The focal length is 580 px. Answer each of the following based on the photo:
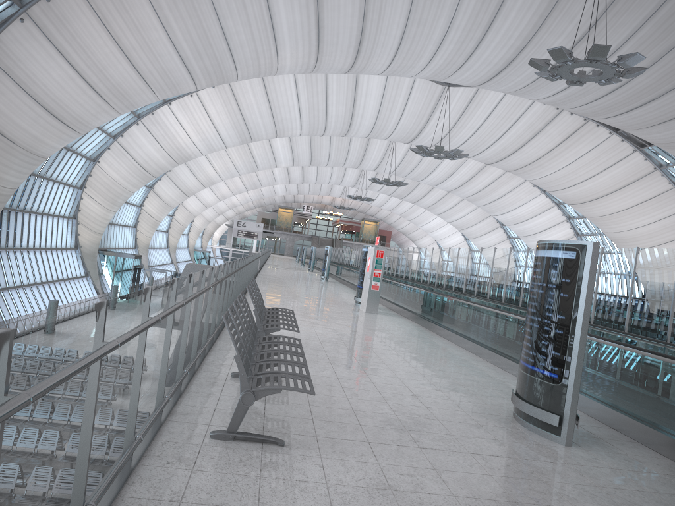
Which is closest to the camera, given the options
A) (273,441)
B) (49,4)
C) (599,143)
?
(273,441)

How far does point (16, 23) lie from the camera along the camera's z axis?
22.1m

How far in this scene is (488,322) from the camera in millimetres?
10481

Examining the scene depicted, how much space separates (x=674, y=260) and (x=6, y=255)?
33.4m

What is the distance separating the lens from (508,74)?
30.1 metres

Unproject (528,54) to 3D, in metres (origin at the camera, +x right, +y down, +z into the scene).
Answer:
(9.09, -9.43, 27.75)

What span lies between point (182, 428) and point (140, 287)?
4787 centimetres

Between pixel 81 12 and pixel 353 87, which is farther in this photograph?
pixel 353 87

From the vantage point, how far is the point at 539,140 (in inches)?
1748

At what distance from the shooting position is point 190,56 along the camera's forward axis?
86.1 ft

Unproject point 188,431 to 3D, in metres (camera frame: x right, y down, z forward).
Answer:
(-1.08, 1.30, 4.26)

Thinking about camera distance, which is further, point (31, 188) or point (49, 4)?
point (31, 188)

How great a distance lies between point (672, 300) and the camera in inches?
314

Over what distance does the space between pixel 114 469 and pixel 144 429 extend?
68 centimetres

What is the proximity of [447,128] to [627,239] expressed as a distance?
62.2 feet

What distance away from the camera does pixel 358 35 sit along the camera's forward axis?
26.8 meters

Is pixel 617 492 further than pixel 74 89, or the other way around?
pixel 74 89

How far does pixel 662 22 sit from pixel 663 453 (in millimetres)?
24874

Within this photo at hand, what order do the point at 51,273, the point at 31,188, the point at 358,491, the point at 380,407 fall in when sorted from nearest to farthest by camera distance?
the point at 358,491 < the point at 380,407 < the point at 31,188 < the point at 51,273

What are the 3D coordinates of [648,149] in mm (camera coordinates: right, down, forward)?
(22450, -7499, 42224)

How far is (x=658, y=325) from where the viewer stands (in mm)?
8235

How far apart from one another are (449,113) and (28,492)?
4381 centimetres

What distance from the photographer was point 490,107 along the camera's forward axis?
1664 inches
